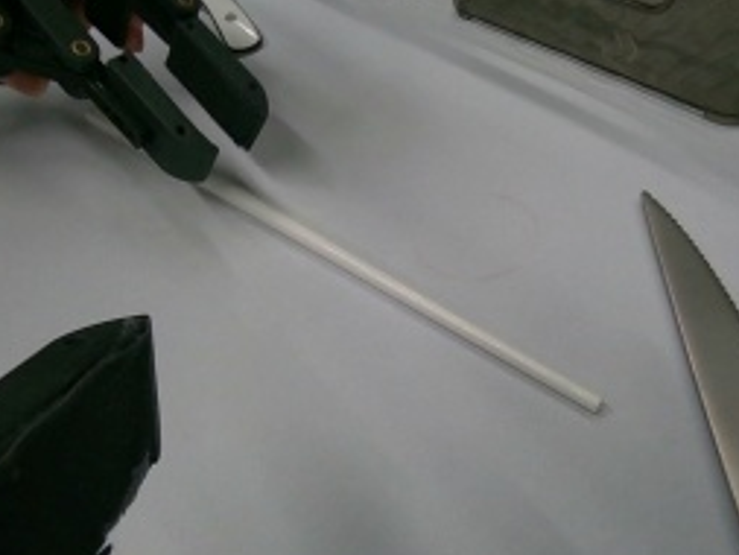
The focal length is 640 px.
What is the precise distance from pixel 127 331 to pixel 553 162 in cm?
17.4

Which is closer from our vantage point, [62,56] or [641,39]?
[62,56]

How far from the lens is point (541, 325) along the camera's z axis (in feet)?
0.58

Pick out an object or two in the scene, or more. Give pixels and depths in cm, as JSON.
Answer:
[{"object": "knife", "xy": [725, 378], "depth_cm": 15.3}]

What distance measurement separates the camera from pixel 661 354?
0.532ft

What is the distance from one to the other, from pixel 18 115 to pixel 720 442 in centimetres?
32.5

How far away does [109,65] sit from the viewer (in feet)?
0.64

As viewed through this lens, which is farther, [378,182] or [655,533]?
[378,182]

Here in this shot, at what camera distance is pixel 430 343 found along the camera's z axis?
180 mm

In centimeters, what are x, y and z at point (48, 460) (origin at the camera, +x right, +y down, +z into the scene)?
(-3.2, 1.8, 6.4)

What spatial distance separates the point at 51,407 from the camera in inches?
2.55

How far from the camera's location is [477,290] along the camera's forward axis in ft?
0.62

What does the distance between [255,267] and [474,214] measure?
0.07 metres

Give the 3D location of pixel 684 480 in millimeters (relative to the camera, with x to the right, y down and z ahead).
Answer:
(72, 46, 141)

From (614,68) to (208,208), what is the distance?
0.16 m

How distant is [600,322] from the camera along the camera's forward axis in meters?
0.17

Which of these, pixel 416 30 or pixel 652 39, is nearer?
pixel 652 39

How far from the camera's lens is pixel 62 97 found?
1.035ft
